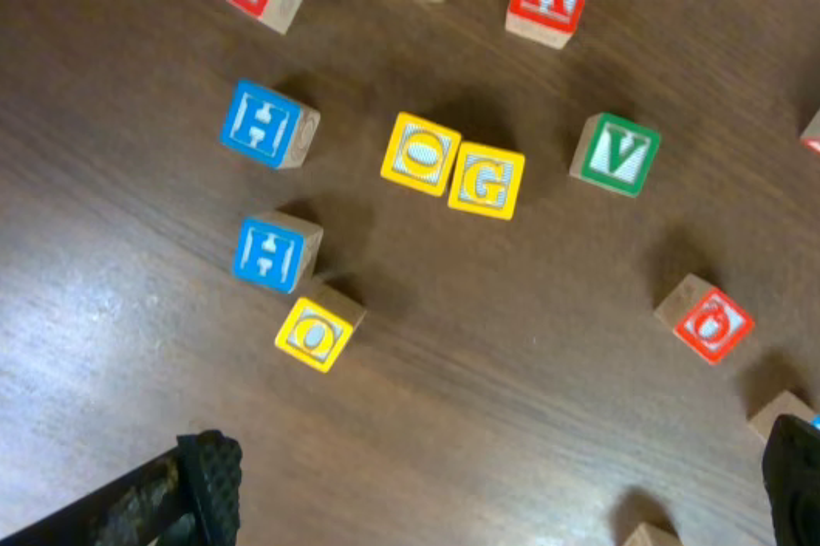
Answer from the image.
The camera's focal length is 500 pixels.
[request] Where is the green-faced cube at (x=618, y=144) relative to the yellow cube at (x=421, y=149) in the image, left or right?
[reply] right
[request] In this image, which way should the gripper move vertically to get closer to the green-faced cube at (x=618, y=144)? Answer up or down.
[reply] up
